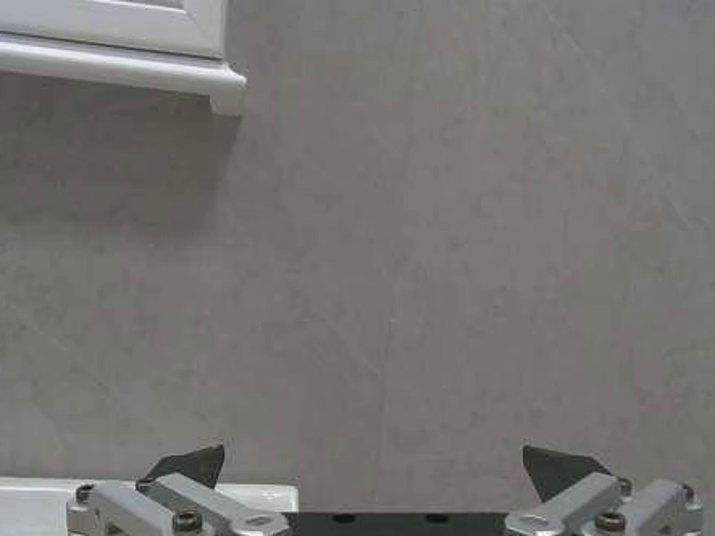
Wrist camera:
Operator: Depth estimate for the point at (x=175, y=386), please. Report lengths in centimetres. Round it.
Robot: 61
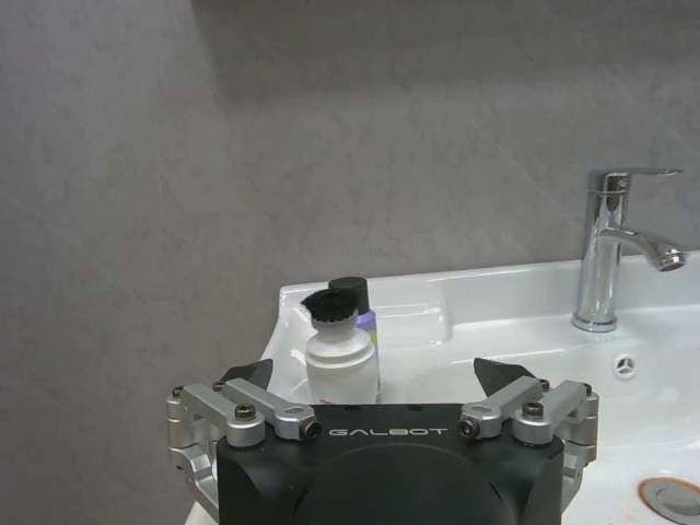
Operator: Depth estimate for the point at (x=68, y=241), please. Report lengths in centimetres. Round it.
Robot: 58
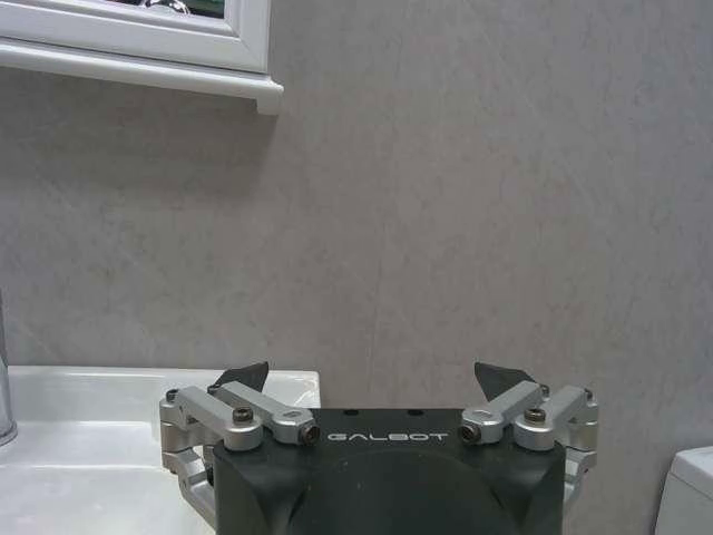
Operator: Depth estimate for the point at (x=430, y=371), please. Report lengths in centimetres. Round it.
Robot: 70
